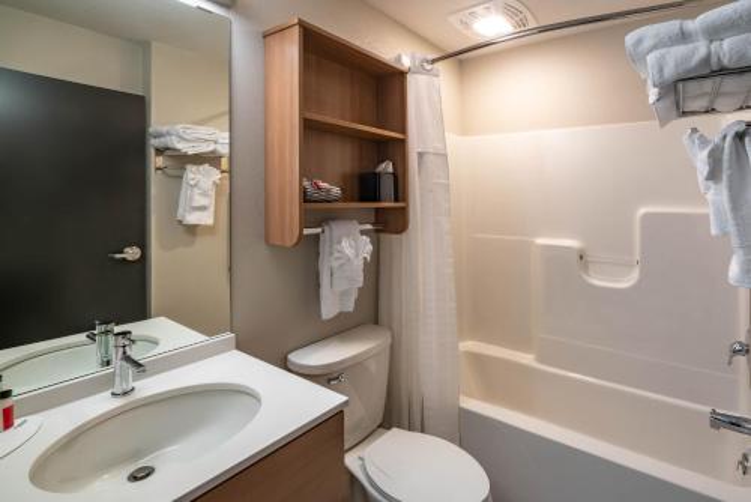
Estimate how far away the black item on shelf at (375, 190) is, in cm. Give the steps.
Edges: (358, 186), (397, 186)
Actual size: about 16.6 cm
Size in the image = 397 - 358 = 39 px
Focal length: about 400 px
Distance = focal length * actual size / size in the image = 400 * 16.6 / 39 = 170.3 cm
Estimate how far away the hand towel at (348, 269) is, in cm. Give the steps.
Edges: (344, 219), (344, 313)
Actual size: about 36.0 cm
Size in the image = 313 - 219 = 94 px
Distance = focal length * actual size / size in the image = 400 * 36.0 / 94 = 153.2 cm
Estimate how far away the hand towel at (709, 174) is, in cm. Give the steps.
Edges: (705, 134), (711, 234)
Actual size: about 22.9 cm
Size in the image = sqrt((711 - 705)^2 + (234 - 134)^2) = 100 px
Distance = focal length * actual size / size in the image = 400 * 22.9 / 100 = 91.6 cm
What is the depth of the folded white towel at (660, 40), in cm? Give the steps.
Edges: (630, 61), (693, 19)
Actual size: about 16.4 cm
Size in the image = sqrt((693 - 630)^2 + (61 - 19)^2) = 76 px
Distance = focal length * actual size / size in the image = 400 * 16.4 / 76 = 86.3 cm
